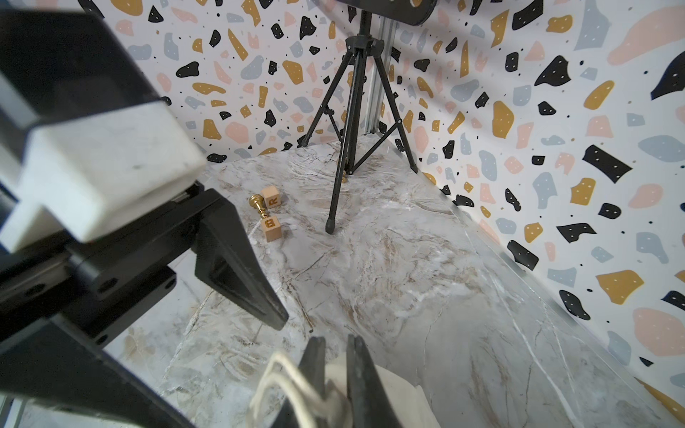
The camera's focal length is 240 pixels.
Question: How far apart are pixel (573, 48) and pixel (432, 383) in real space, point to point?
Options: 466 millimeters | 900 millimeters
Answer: 466 millimeters

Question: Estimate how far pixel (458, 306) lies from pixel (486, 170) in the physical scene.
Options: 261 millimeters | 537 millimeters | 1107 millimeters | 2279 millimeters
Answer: 261 millimeters

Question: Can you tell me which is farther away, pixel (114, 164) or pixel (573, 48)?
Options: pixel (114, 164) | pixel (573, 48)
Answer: pixel (573, 48)

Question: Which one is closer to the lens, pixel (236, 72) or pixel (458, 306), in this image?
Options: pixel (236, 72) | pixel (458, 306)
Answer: pixel (458, 306)

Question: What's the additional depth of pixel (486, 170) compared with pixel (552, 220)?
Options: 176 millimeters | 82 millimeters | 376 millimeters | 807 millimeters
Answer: 82 millimeters

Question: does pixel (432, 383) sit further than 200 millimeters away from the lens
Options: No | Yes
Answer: Yes

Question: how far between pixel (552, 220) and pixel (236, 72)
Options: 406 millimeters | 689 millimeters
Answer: 689 millimeters

